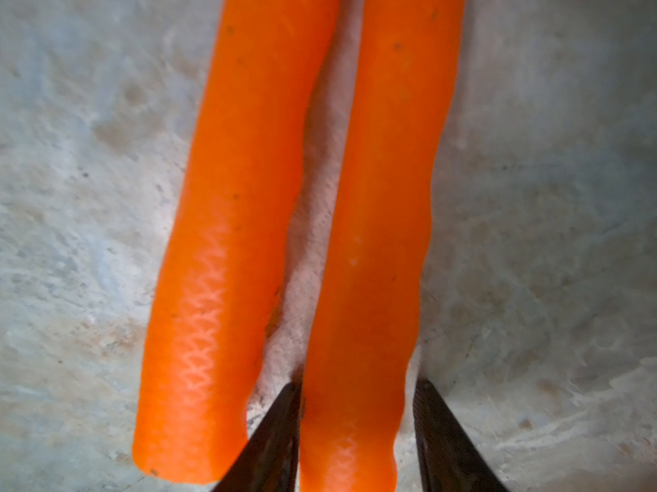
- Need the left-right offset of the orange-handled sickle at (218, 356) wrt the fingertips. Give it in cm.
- Left 3.1 cm.
